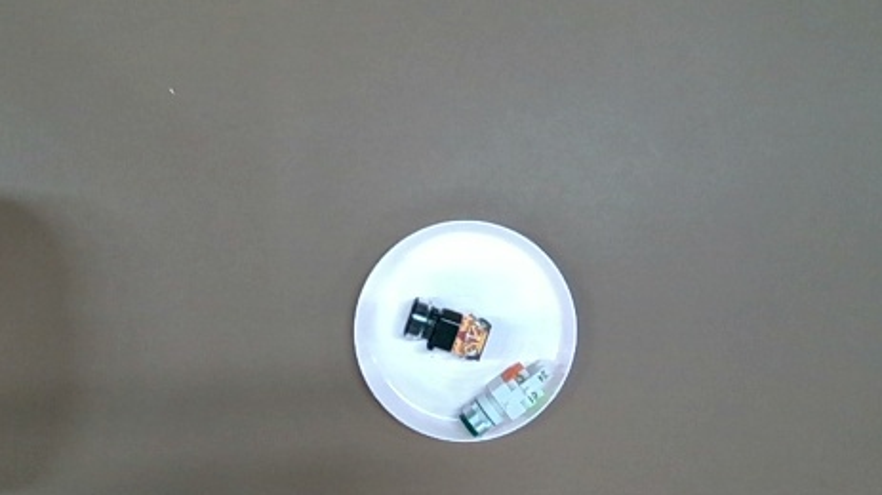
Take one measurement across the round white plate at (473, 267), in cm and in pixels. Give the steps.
True span ≈ 18.3 cm
Edges: (355, 331), (576, 331)
Span in the image = 576 - 355 = 221 px
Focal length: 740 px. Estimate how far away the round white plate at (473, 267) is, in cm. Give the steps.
Distance = focal length * true span / span in the image = 740 * 18.3 / 221 = 61.3 cm
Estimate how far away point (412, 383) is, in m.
0.629
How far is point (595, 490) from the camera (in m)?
0.638
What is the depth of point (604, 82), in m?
0.606
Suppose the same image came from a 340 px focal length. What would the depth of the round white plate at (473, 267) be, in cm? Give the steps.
Distance = focal length * true span / span in the image = 340 * 18.3 / 221 = 28.2 cm
